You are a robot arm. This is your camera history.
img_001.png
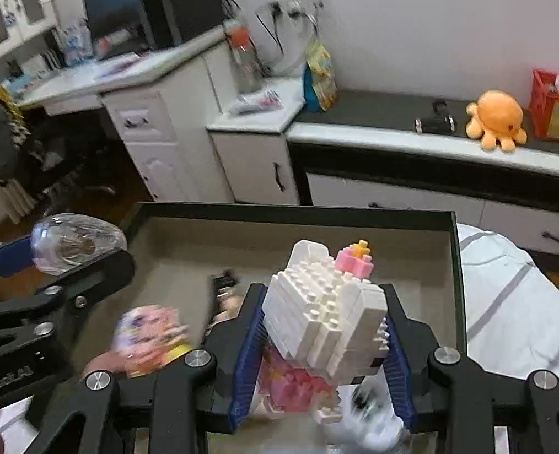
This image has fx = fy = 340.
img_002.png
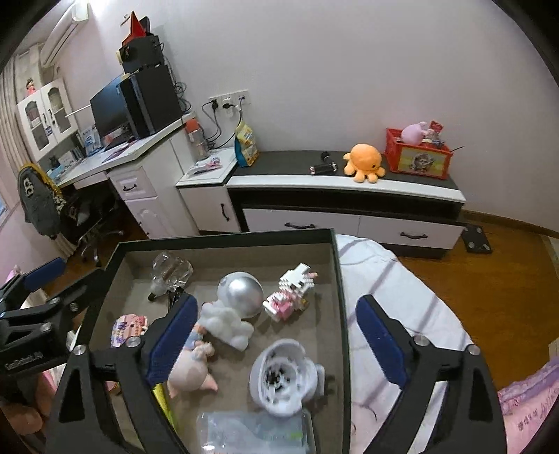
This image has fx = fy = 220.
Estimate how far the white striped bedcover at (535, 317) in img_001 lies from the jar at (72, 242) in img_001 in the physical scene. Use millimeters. 305 mm
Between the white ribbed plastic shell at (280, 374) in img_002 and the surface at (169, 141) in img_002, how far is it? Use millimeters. 1164 mm
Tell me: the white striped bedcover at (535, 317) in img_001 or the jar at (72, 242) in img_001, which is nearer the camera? the jar
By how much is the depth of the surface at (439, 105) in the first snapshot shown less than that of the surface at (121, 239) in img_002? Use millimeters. 546 mm
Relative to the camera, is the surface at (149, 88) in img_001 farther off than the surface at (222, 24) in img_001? no
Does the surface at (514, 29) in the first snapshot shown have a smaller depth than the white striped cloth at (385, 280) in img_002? no
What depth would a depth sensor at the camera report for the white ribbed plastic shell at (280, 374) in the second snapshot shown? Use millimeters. 144 mm
